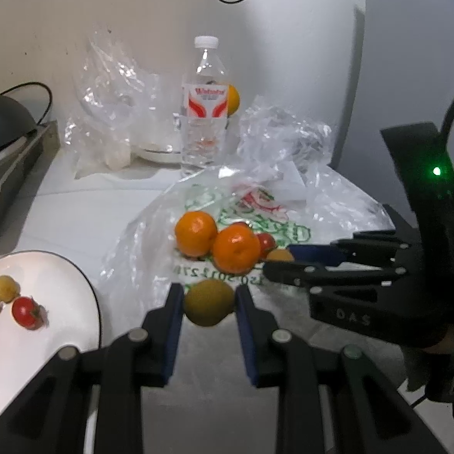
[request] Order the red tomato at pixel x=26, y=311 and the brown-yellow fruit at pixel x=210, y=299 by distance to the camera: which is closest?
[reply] Looks like the brown-yellow fruit.
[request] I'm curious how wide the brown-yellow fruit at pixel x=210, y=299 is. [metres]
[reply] Around 0.025 metres across.
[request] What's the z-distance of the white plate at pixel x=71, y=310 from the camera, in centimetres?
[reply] Depth: 16.5 centimetres.
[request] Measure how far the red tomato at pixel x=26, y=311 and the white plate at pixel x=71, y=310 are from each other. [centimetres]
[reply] It's about 4.0 centimetres.
